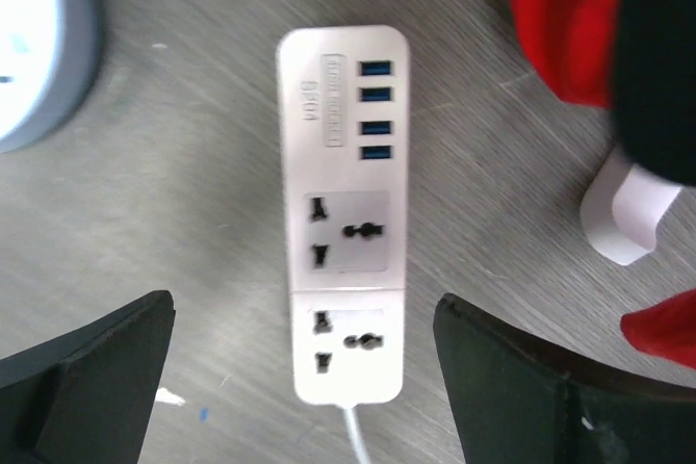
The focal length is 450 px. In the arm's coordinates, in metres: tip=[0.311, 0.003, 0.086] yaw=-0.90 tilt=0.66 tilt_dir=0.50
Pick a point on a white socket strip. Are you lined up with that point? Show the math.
White socket strip: pixel (342, 65)
Where the gripper would land if lowered vertically: (288, 268)
Offset right in the picture: about 0.021 m
Offset up in the picture: about 0.079 m
Picture right, in the arm's axes = (cos(yaw), sin(yaw)) = (cos(-0.90), sin(-0.90)) = (0.622, -0.783)
Picture up, in the arm's axes = (-sin(yaw), cos(yaw)) = (0.783, 0.622)
Move = offset right * picture right + offset up * picture up = 0.021 * (0.622, -0.783) + 0.079 * (0.783, 0.622) = (0.075, 0.033) m
Goal = tip + move = (0.311, 0.003) + (0.075, 0.033) = (0.386, 0.036) m
Length of the move = sqrt(0.075^2 + 0.033^2) = 0.082 m
Lined up (within 0.02 m)? 0.082 >= 0.02, so no
